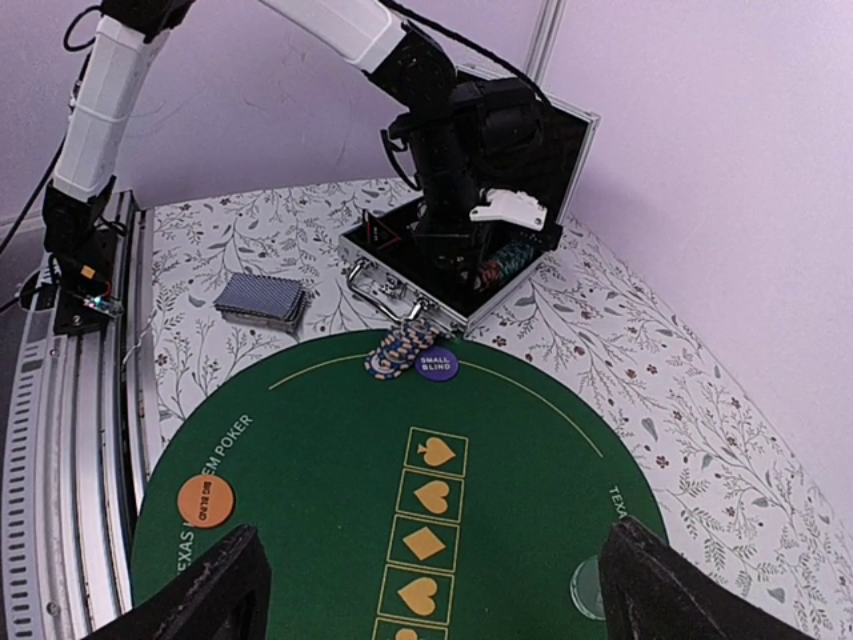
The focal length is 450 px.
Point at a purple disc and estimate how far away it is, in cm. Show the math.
Pixel: (436, 363)
Endpoints: (420, 356), (456, 374)
Size in pixels = sqrt((456 - 420)^2 + (374 - 356)^2) = 40 px
True size ≈ 4.2 cm
Depth = focal length * true size / size in pixels = 450 * 4.2 / 40 = 47.2 cm
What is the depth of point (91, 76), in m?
0.283
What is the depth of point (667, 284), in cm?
64.7
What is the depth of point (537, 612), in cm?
30.7
